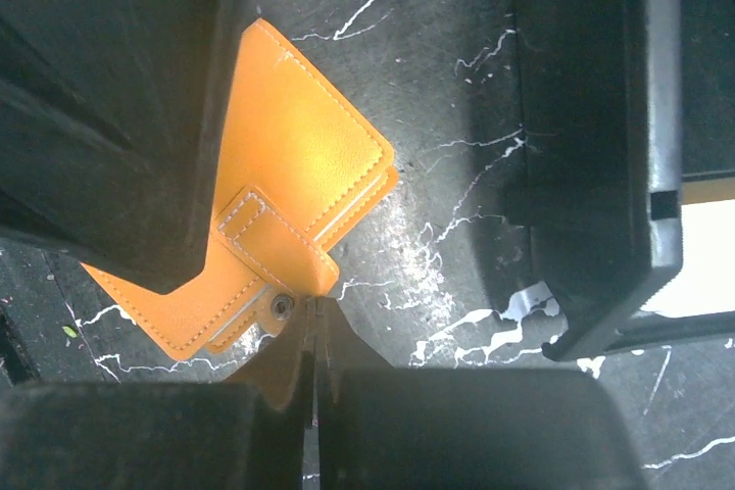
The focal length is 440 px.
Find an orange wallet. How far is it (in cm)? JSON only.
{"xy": [305, 170], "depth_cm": 14.8}
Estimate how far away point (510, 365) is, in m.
0.19
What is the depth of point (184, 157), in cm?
7.7
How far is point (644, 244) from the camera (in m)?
0.11
